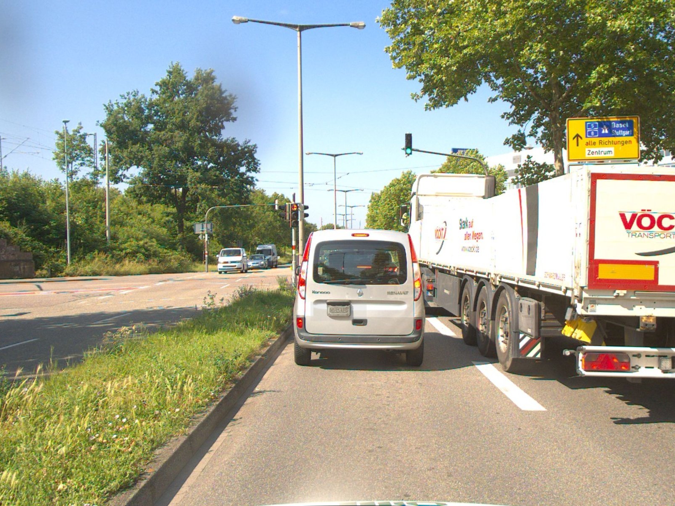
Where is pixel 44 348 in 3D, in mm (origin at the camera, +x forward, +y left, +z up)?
(11756, 4992, -1551)

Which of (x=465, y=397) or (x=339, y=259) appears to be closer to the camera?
(x=465, y=397)

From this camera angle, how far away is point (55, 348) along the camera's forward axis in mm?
11766

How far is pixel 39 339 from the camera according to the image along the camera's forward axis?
1335 cm

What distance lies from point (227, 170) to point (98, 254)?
95.9 feet

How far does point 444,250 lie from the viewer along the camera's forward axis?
1401cm

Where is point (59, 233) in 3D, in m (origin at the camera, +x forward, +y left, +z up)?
(49.28, 19.84, 1.30)

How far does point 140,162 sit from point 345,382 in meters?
67.8

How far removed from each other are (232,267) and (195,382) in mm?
45601

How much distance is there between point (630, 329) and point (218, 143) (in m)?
70.7

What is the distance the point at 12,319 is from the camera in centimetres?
1907

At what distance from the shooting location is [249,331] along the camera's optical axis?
10131 millimetres

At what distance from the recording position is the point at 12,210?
156 ft

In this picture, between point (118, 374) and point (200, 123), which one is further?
point (200, 123)

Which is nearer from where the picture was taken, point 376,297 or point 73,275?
point 376,297

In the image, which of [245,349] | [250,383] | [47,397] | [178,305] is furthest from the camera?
[178,305]

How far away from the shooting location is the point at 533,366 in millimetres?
8549

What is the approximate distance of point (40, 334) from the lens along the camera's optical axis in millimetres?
14349

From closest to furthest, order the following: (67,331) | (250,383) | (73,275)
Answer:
(250,383) → (67,331) → (73,275)

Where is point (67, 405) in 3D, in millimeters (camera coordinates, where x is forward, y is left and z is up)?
(5627, 2198, -1182)

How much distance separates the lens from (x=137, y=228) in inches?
2521

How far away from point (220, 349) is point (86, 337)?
238 inches

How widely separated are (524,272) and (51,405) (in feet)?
16.7
